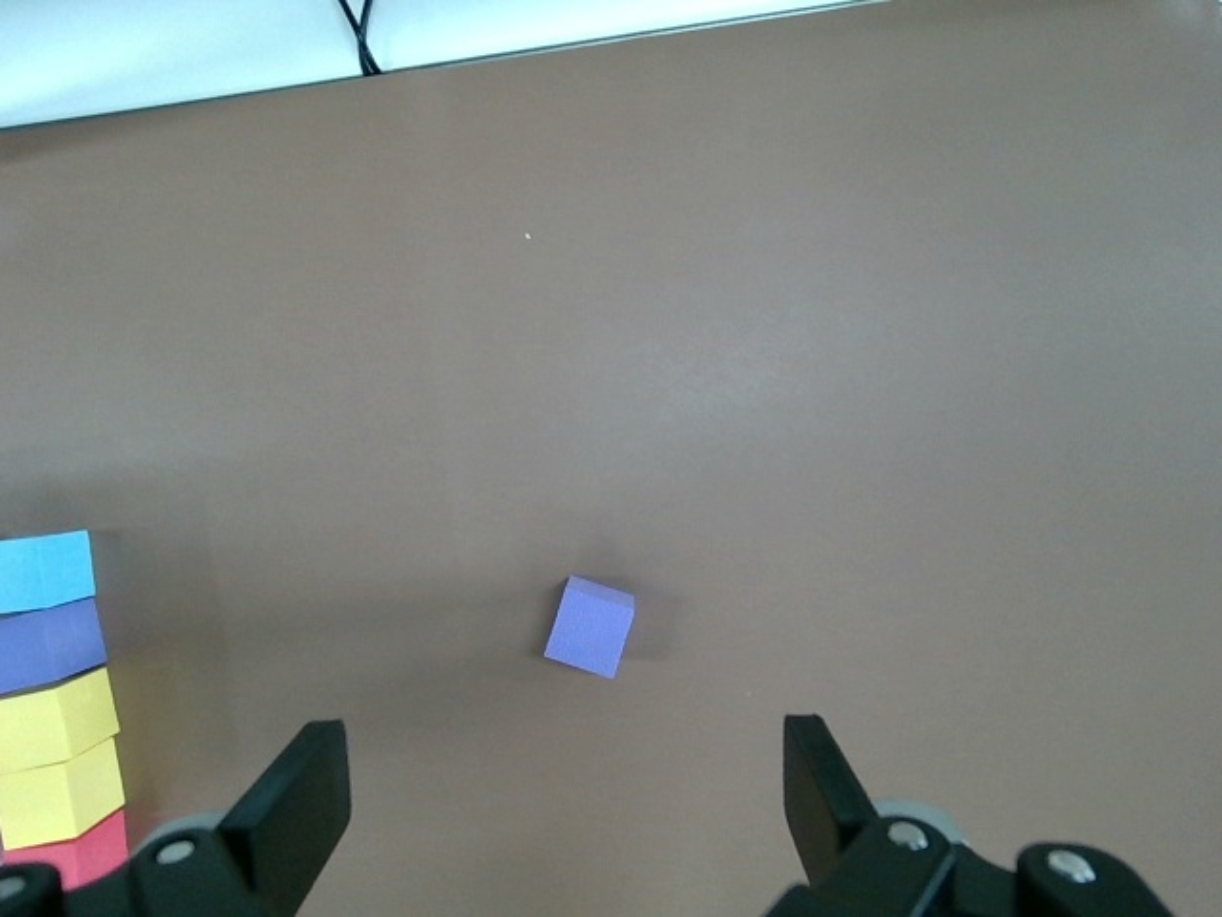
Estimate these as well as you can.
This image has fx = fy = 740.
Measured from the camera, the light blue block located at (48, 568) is 61.5 centimetres away.
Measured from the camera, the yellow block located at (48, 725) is 60.3 centimetres away.
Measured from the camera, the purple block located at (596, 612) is 59.9 centimetres away.
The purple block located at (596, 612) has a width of 5.7 centimetres.
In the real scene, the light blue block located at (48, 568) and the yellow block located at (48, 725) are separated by 12.8 centimetres, point to point.
